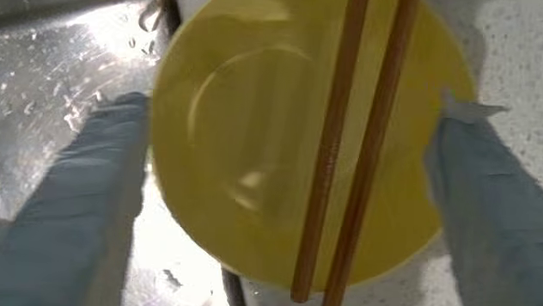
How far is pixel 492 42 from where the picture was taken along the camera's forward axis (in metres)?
0.27

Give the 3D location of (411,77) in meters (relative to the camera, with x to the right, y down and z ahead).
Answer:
(0.060, -0.033, 0.244)

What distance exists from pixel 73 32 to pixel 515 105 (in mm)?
349

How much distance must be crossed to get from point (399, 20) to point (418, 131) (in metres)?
0.05

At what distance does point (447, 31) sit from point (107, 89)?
310 millimetres

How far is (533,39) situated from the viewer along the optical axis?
10.45 inches

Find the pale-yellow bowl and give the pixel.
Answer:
(253,125)

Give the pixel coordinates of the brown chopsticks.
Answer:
[381, 101]

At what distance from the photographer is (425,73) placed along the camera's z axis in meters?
0.24

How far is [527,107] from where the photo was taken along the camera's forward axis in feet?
0.88

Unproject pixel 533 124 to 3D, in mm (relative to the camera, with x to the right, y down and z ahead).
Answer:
(122, -14, 267)

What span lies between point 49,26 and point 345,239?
34.4 centimetres

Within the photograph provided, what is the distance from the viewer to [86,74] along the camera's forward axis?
46.1 cm

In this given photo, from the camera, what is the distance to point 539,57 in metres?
0.27

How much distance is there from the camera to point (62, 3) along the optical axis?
442mm

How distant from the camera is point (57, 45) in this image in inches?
18.00
